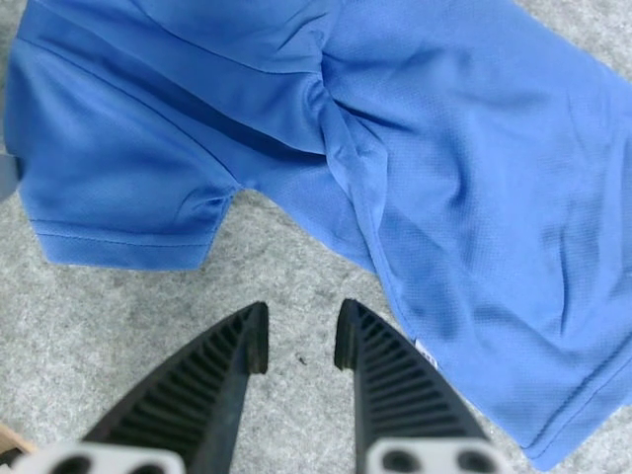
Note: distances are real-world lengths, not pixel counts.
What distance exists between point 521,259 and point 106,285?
0.668 ft

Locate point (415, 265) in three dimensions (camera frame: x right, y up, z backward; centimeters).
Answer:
(4.5, -1.4, -21.5)

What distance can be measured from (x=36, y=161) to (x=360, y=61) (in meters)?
0.165

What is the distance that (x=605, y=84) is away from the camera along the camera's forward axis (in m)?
0.221

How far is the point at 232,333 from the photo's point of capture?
0.111 meters

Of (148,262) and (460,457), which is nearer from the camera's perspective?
(460,457)

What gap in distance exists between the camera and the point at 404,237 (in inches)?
8.53

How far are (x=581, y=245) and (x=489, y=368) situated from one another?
0.074 m

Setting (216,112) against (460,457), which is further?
(216,112)

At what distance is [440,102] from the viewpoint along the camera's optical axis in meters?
0.222

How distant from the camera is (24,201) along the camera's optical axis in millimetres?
216

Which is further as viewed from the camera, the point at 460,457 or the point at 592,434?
the point at 592,434

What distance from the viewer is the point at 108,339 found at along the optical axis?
0.221m

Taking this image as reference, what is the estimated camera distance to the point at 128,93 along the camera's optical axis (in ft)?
0.706

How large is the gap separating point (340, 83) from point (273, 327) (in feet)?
0.412

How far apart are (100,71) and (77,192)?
5.9 centimetres

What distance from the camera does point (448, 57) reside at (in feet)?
0.729

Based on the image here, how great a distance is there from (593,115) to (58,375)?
0.294 m

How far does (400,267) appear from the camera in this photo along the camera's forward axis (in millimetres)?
215

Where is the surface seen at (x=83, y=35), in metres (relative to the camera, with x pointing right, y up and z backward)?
(-0.118, 0.099, -0.219)

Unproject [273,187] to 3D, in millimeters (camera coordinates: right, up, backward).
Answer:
(-25, 25, -218)
